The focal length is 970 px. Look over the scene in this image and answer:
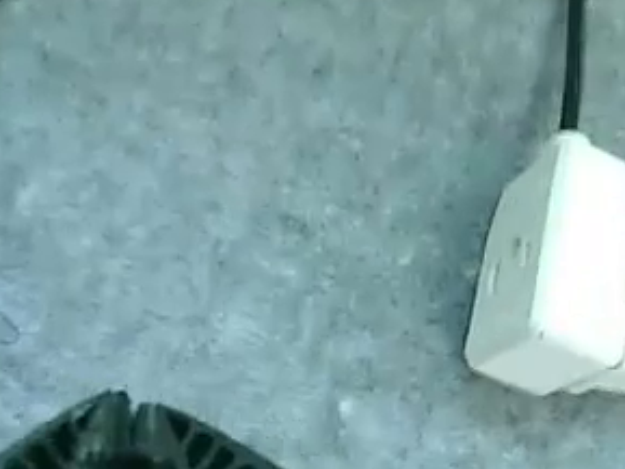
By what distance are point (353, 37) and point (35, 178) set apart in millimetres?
84

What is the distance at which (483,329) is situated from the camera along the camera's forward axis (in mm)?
205

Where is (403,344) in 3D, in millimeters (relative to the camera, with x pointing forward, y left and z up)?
(210, -19, -23)

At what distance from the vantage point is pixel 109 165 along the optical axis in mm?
207

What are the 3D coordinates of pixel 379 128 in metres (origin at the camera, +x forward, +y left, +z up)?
(0.228, -0.015, 0.025)

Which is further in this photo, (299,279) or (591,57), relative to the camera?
(591,57)

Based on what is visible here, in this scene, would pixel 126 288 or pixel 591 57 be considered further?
pixel 591 57

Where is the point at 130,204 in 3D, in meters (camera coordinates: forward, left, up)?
(0.205, 0.039, 0.006)

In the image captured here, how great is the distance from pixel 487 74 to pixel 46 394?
0.129m

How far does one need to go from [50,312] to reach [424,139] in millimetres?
95

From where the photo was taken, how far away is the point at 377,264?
215 mm

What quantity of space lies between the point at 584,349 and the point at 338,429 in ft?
0.165

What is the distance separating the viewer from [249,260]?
20.8 centimetres

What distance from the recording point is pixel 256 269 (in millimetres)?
207

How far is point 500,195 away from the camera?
22.5cm

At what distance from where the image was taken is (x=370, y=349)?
0.208 m

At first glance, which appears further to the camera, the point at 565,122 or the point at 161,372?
the point at 565,122

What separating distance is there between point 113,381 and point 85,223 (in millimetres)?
34

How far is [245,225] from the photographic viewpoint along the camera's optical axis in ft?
0.690

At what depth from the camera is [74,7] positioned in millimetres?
218
